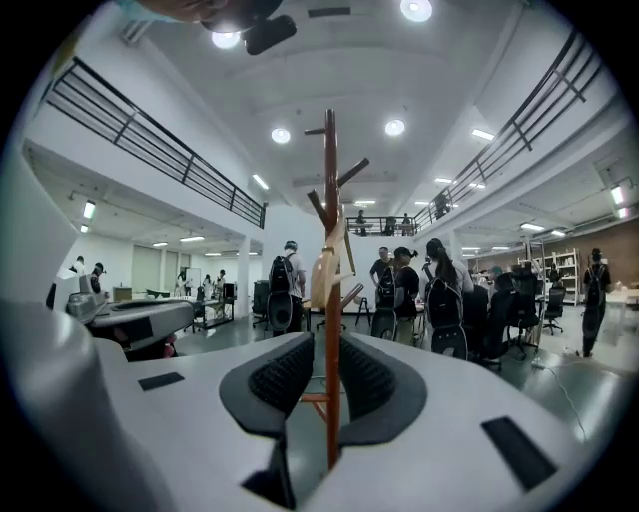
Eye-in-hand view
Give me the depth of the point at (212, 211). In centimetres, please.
That's 320.7 cm.
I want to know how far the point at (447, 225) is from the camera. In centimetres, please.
Looks like 373.9 cm.
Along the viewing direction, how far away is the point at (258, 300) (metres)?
Around 3.955 m.
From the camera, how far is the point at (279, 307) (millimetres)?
Maybe 1864 mm.
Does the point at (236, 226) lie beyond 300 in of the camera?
no
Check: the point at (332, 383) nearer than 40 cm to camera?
yes
